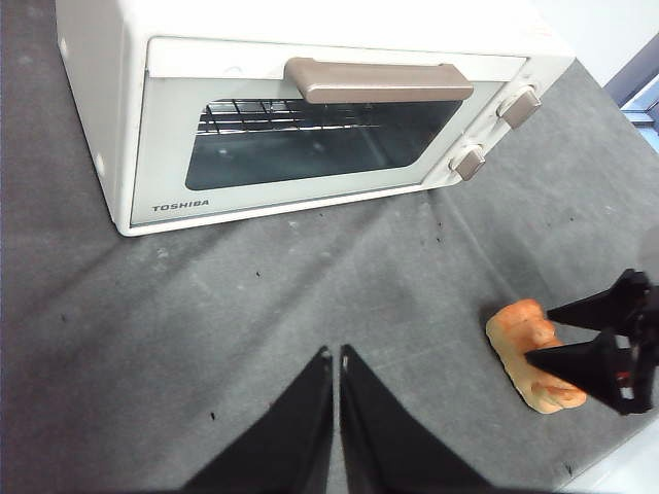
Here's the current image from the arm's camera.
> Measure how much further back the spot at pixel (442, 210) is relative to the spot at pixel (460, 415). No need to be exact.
138 mm
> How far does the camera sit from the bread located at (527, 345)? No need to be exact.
424 mm
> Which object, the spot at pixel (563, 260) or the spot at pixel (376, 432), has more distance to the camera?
The spot at pixel (563, 260)
